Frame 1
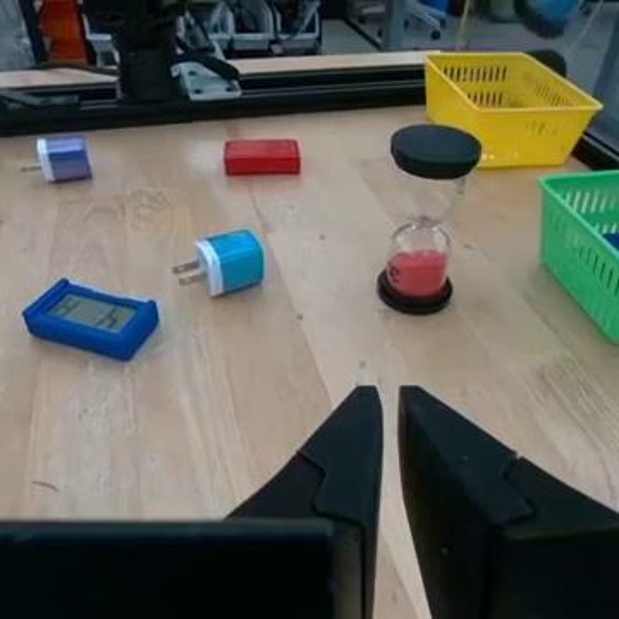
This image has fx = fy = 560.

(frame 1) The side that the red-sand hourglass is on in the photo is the right.
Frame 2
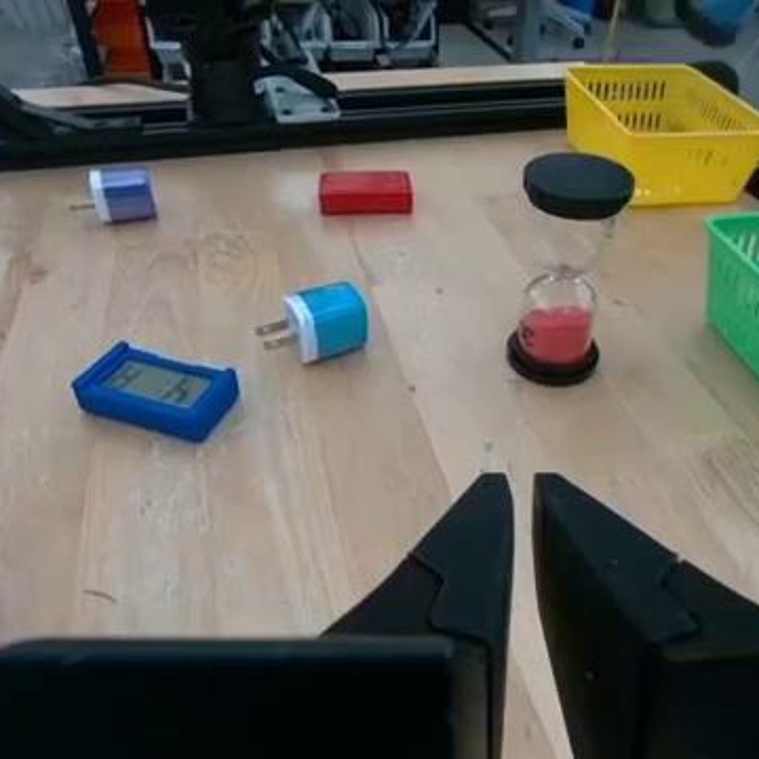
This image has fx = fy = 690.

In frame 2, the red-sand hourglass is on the right.
